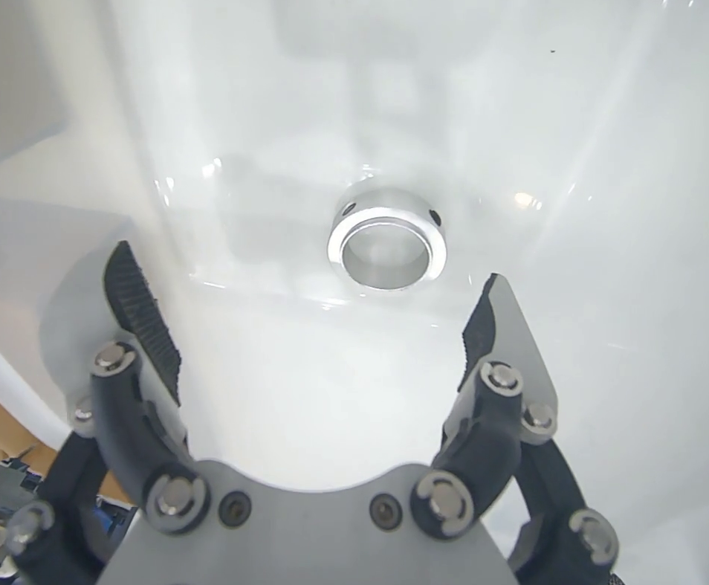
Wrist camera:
[request] Depth to the point at (224, 483), please. A rough figure will do. Answer in a sentence.
[reply] It's 6cm away.
[request] Find a metal collar and give the pixel.
[reply] (384, 242)
[request] What is the distance between the camera and the point at (396, 477)? A rough figure will do. Tell me briefly.
[reply] Depth: 7cm.
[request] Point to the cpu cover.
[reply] No cpu cover in view, so I can't say.
